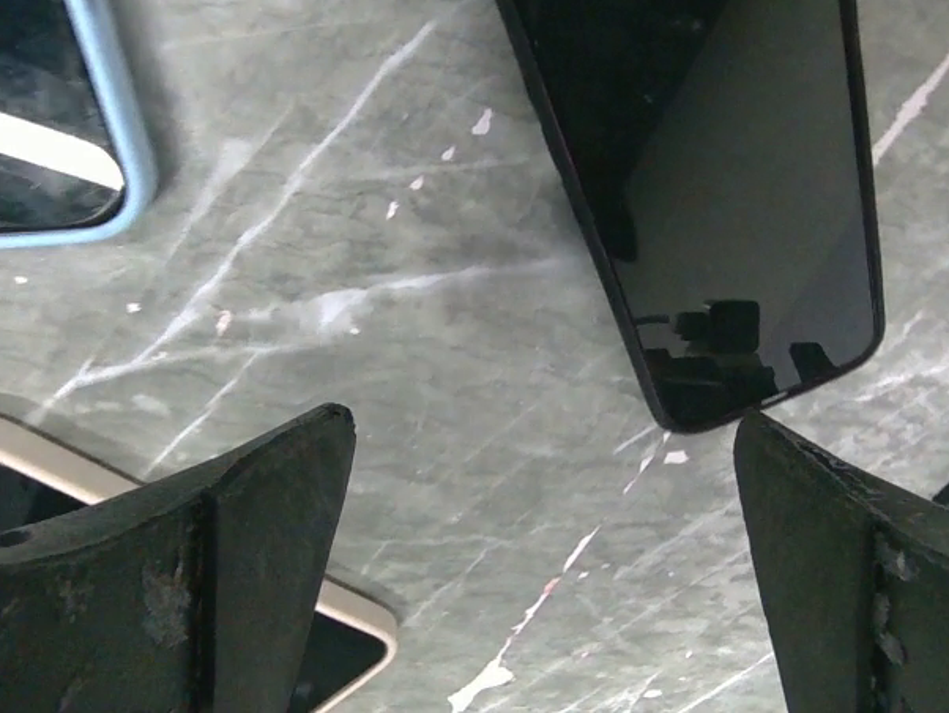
Q: what is distance of the black phone at [689, 51] to the camera
(Unit: centimeters)
A: 15.0 cm
Q: How big is the gap between the gripper tips and the beige-edged phone at [350, 645]? (Unit: centimeters)
A: 13.3 cm
Q: Estimate depth: the blue phone at [29, 167]. (Unit: centimeters)
A: 13.3 cm
Q: Does the ray from the fingers go within 5 cm of the light blue case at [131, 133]? Answer yes or no.
A: no
Q: Project the fingertip-to-light blue case vector onto the approach axis: how long is it? (Unit: centimeters)
A: 3.6 cm
